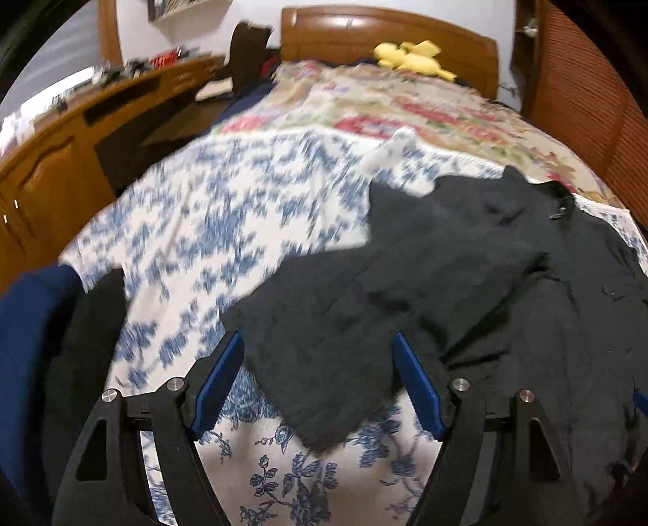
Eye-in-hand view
**For this photo, is the point at (x=358, y=486) or the bed located at (x=210, y=227) closer to the camera?**
point at (x=358, y=486)

**Does the camera see the point at (x=131, y=338) at a greater distance than the point at (x=313, y=85)? Answer yes or no.**
no

**Give the depth of the point at (x=202, y=351) relative to the camera. Give it in centimetres. Leave out the unit.**
16

**Distance of the point at (x=459, y=104) from the lens (centimetres)? Leave out the unit.**
77

**Let me know the depth of the point at (x=352, y=337). Give it in centimetres. Leave out the unit.**
15

**Let me know the depth of the point at (x=135, y=344). Give it in centimetres. Leave out the unit.**
15

